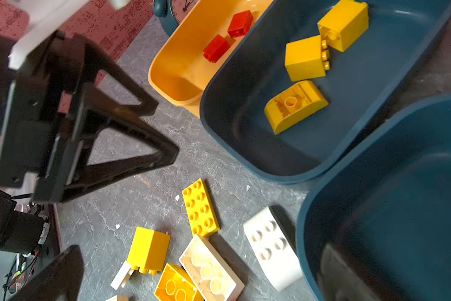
**To point my fingers straight at the yellow brick near x=343, y=24, up or down in my image?**
up

**For alignment with the yellow brick near x=343, y=24, is a rightward move of the end effector required?**
Yes

**How far past the fingertips, in the pointing direction, is the yellow brick near x=343, y=24, in cm?**
22.1

